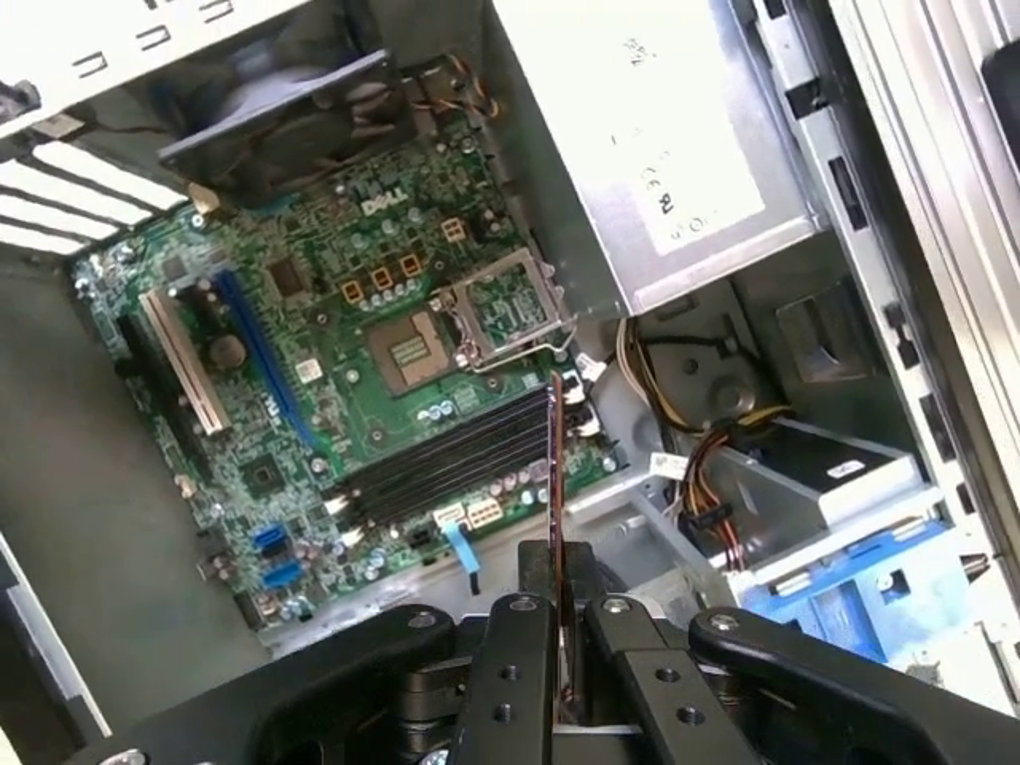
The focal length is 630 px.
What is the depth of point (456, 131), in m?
0.359
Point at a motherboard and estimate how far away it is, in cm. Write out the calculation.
Position in the image: (338, 354)
Edges: (162, 449), (550, 279)
Apparent size = sqrt((550 - 162)^2 + (449 - 279)^2) = 424 px
Actual size ≈ 24.7 cm
Distance = focal length * actual size / apparent size = 630 * 24.7 / 424 = 36.7 cm
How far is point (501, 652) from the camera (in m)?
0.097
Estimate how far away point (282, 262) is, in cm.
36.0
